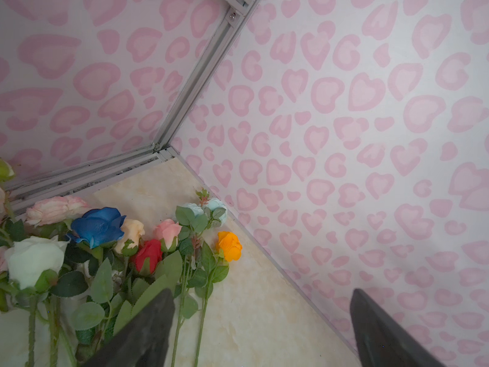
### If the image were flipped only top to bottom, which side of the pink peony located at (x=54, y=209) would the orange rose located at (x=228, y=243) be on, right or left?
right

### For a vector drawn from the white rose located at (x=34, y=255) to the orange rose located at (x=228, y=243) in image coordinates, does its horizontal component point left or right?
right

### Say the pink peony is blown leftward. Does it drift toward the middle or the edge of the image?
the edge

